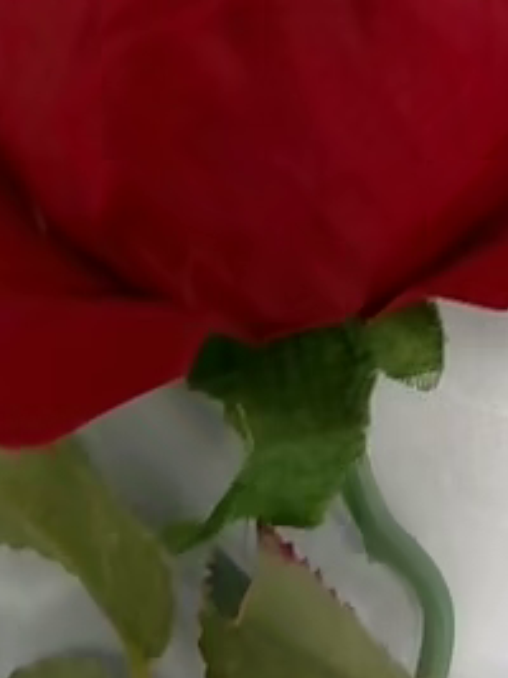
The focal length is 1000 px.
| the point at (90, 557) z distance from camera (m) | 0.123 |
| the point at (308, 290) z-depth (m) | 0.079 |
| range to the point at (36, 519) (m) | 0.125 |
| depth to the point at (62, 661) (m) | 0.137 |
